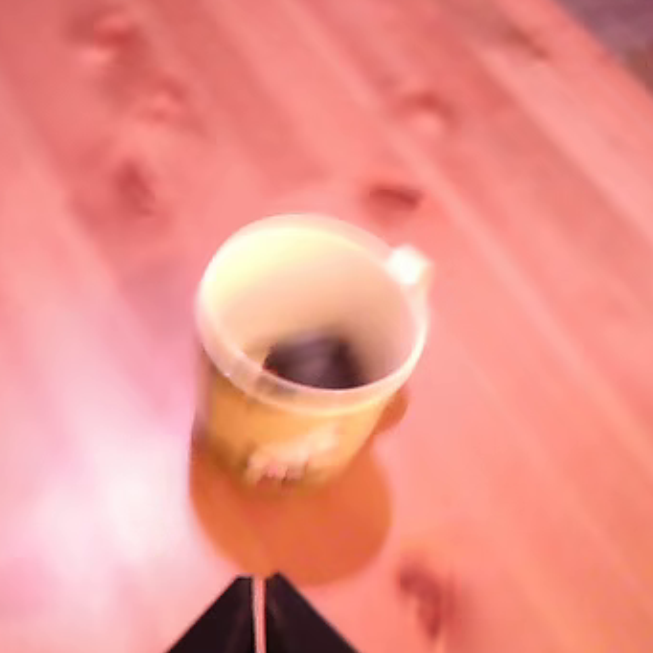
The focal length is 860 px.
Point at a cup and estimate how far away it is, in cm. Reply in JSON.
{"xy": [311, 351], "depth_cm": 33.9}
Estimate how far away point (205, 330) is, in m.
0.292
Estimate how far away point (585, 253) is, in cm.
44.4
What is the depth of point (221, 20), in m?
0.510
